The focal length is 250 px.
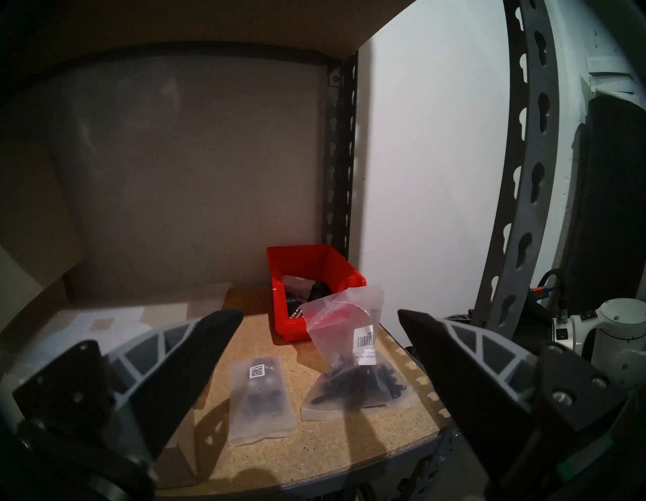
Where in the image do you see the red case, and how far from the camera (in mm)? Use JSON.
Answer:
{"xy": [292, 327], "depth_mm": 254}

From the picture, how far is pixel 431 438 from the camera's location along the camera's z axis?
16.7cm

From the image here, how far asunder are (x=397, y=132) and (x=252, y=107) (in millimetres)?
255

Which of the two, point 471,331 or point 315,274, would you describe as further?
point 315,274

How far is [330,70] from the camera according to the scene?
0.352m

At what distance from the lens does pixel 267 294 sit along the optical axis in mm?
391

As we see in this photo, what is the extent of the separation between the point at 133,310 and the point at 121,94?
29.6 cm

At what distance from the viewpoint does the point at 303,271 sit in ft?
1.322

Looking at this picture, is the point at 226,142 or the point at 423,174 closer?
the point at 226,142

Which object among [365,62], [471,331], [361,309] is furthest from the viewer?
[365,62]

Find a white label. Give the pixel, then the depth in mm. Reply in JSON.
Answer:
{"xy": [365, 346], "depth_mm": 194}

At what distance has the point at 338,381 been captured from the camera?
0.203m

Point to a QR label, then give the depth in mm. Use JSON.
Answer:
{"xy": [257, 372], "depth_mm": 223}

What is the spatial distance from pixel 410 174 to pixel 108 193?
51.5 cm

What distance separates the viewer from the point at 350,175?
1.265ft

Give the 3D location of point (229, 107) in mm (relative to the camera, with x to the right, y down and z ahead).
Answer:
(-135, -207, 338)

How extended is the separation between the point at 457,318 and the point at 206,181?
0.438m

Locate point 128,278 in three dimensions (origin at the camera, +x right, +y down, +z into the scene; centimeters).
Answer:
(-31.5, 4.8, 36.3)

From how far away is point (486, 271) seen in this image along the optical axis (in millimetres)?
170

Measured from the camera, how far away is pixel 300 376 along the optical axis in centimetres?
23.0
